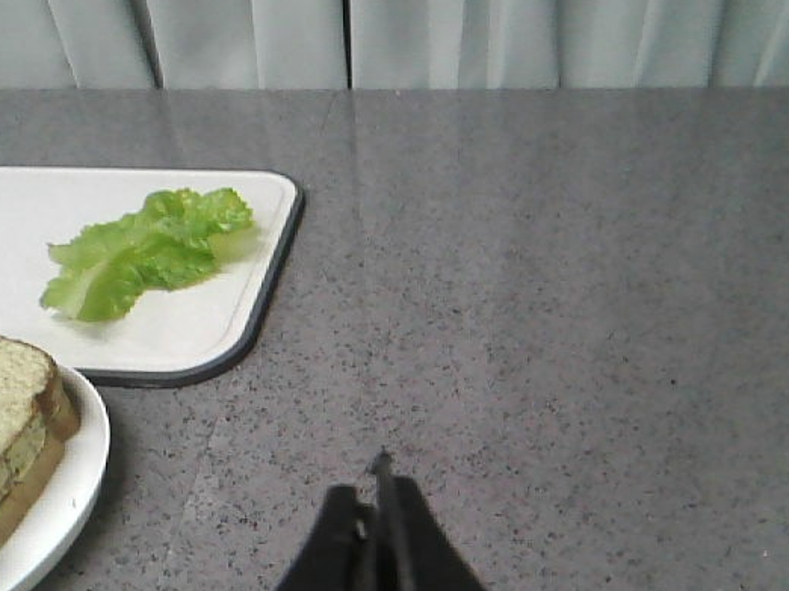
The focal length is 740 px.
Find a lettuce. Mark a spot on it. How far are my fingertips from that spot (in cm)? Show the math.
Where the fingertips would meet: at (378, 540), depth ≈ 11.7 cm
Lettuce: at (157, 247), depth ≈ 47.6 cm
Forward = object depth − fingertip depth = 47.6 − 11.7 = 35.9 cm
Right of the fingertips ≈ -13.2 cm
Down from the fingertips ≈ -8.9 cm
Straight-line distance = √(forward² + right² + down²) = √(35.9² + (-13.2)² + (-8.9)²) = 39.3 cm
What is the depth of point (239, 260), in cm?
48.9
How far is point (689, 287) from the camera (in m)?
0.45
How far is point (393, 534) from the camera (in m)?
0.09
